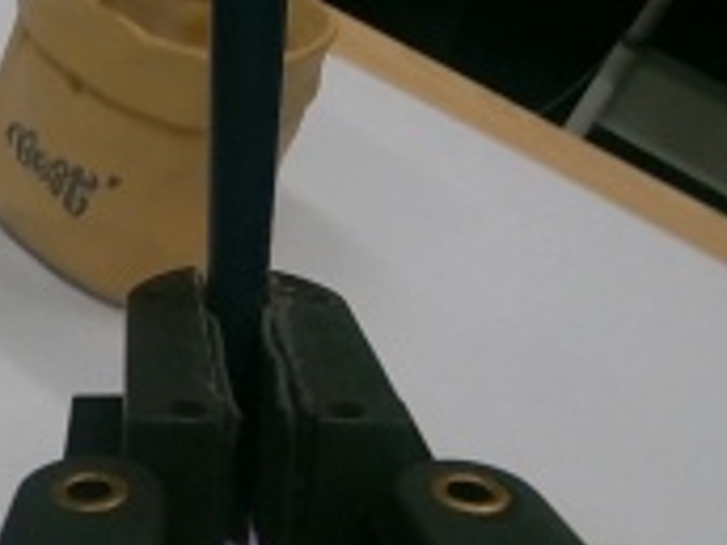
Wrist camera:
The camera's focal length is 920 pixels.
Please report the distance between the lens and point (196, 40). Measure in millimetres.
261

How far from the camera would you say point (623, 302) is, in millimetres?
337

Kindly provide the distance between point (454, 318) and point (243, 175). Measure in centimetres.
21.9

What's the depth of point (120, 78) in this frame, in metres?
0.201

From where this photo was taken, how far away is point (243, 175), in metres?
0.080

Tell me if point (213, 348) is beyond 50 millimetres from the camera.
yep

